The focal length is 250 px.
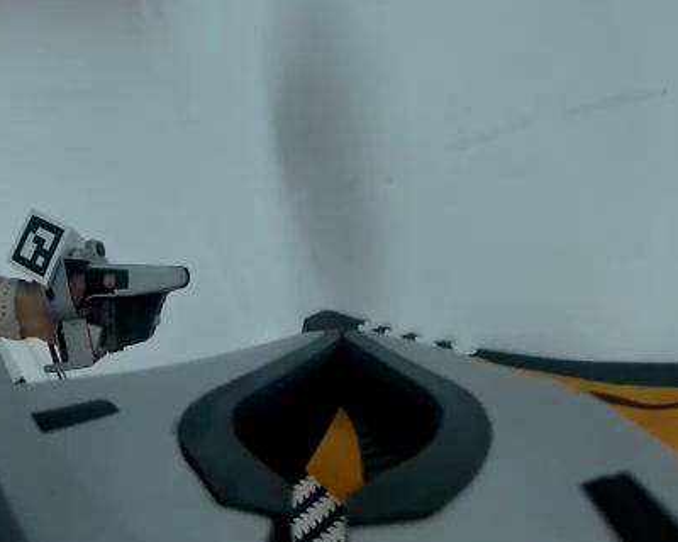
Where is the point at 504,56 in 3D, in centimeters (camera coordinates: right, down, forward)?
(17.1, -20.7, 17.2)

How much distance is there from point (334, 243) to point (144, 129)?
40.30 inches

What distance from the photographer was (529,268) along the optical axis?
10.66 inches

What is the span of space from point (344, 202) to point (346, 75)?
21.4 centimetres

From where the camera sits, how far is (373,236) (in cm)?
43.3

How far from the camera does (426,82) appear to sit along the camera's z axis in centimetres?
24.3

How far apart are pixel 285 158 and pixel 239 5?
1.269 feet

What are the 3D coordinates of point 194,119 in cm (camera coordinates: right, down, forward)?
(-54.8, -53.5, 76.4)

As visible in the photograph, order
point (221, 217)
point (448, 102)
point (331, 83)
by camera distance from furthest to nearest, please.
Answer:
point (221, 217) > point (331, 83) > point (448, 102)

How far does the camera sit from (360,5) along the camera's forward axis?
0.23 metres

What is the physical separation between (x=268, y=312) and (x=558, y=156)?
960 millimetres

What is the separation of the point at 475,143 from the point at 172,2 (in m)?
1.24

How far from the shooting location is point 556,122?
0.578 ft

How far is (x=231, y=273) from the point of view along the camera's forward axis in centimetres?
111.6

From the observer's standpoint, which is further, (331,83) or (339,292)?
(339,292)

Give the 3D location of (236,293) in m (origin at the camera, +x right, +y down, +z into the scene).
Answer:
(-0.463, 0.114, 1.144)

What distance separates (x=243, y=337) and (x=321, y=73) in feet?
3.73

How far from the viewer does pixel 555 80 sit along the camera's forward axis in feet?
0.51

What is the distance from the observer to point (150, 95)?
31.87 inches

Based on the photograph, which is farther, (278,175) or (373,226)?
(278,175)

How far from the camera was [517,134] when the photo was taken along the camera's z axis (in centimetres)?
21.0

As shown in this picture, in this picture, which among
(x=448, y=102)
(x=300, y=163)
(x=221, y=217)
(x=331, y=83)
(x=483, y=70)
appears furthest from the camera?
(x=221, y=217)

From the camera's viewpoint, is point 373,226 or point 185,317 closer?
point 373,226
